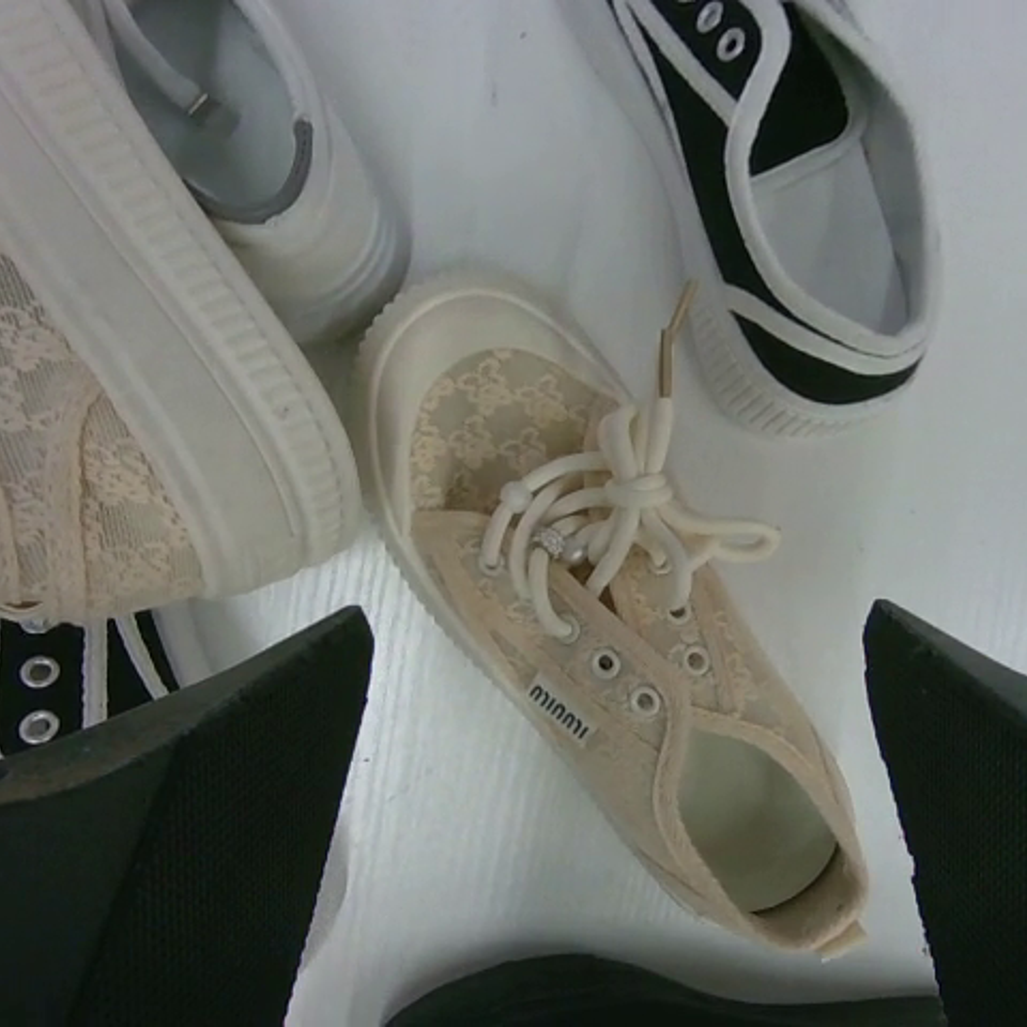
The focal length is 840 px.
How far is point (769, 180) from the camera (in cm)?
28.5
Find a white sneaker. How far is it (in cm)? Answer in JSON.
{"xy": [219, 84], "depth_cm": 25.6}
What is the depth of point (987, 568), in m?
0.338
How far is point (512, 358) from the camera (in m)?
0.261
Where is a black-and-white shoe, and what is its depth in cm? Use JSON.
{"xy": [805, 262], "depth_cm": 31.0}
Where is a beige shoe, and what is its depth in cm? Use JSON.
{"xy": [544, 535], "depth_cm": 24.7}
